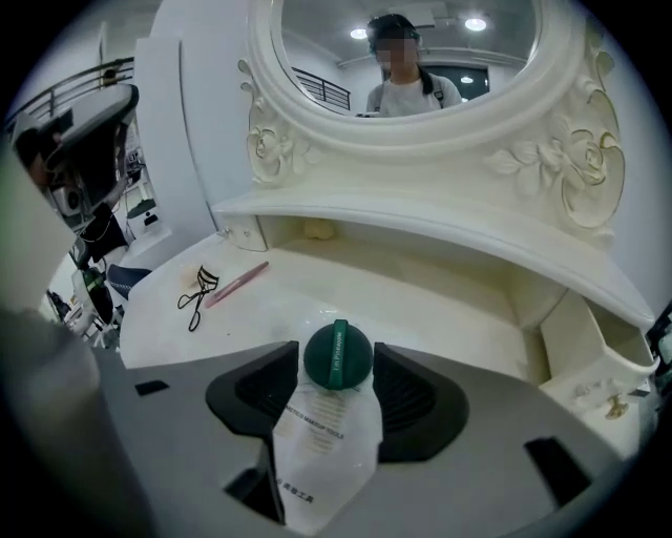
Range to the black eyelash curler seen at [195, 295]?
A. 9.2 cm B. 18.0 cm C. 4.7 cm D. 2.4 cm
B. 18.0 cm
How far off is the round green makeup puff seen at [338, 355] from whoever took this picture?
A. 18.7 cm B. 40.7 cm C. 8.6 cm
C. 8.6 cm
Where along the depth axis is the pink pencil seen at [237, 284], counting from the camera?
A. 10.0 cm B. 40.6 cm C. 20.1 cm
C. 20.1 cm
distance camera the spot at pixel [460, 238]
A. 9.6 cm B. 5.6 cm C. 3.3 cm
A. 9.6 cm
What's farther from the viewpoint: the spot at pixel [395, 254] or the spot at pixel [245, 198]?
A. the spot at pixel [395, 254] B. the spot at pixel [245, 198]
B. the spot at pixel [245, 198]
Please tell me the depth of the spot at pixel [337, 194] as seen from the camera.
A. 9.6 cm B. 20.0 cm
B. 20.0 cm
